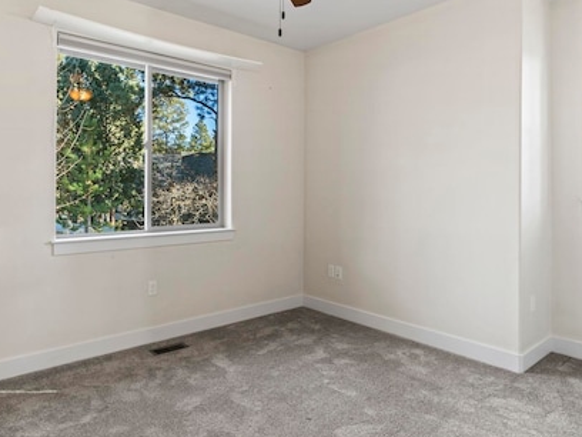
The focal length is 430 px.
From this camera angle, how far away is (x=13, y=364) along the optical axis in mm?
2743

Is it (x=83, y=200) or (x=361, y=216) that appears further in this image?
(x=361, y=216)

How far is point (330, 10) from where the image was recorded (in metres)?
3.31

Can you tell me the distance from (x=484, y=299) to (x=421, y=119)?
4.70 feet

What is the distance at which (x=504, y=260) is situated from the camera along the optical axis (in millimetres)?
3054

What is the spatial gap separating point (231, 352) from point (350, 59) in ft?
8.96

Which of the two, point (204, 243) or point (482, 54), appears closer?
point (482, 54)

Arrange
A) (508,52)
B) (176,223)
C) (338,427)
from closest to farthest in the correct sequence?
(338,427), (508,52), (176,223)

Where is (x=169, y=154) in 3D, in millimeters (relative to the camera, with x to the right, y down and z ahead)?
(-1029, -538, 3587)

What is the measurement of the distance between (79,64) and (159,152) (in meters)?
0.87

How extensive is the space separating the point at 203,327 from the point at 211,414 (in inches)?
54.1

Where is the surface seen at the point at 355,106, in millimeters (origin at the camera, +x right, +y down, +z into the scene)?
(591, -1032, 3940)

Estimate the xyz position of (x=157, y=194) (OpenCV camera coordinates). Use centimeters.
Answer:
(-110, -20, 354)

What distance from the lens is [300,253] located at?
14.8 ft

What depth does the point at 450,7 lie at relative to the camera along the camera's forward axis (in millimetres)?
3203

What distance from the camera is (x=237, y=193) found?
3.93m

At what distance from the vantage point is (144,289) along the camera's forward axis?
3.36 metres

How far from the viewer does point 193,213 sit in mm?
3788

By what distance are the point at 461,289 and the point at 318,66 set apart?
2457mm

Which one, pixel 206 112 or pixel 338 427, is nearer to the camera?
pixel 338 427

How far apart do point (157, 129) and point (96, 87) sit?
565 millimetres

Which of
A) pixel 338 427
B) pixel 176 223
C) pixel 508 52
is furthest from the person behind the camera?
pixel 176 223

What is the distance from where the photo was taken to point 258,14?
338 cm
